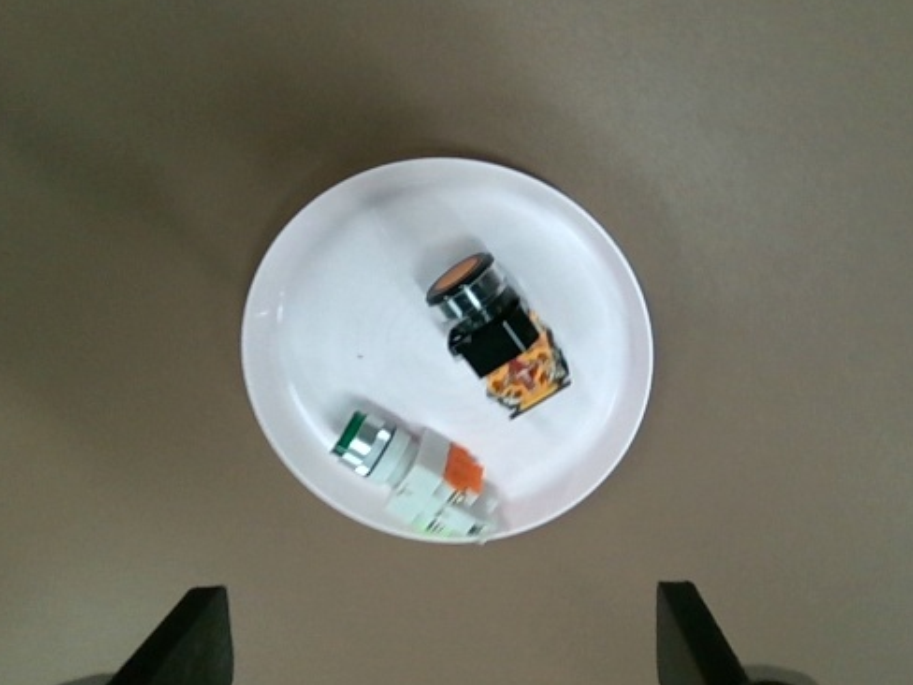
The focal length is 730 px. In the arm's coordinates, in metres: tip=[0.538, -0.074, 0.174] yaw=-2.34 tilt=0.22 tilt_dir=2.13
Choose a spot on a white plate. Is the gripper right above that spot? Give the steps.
White plate: pixel (318, 330)
Spot straight below the gripper: (480, 356)
Error right in the image: about -0.076 m
Error up in the image: about 0.002 m
Image right, in the arm's axes = (cos(yaw), sin(yaw)) = (cos(-2.34), sin(-2.34)) = (-0.696, -0.718)
Image up, in the arm's axes = (-sin(yaw), cos(yaw)) = (0.718, -0.696)
Move = error right * image right + error up * image up = -0.076 * (-0.696, -0.718) + 0.002 * (0.718, -0.696) = (0.054, 0.053) m
Target = tip + move = (0.538, -0.074) + (0.054, 0.053) = (0.592, -0.021) m
Length of the move = sqrt(0.054^2 + 0.053^2) = 0.076 m
Lined up (within 0.02 m)? 0.076 >= 0.02, so no
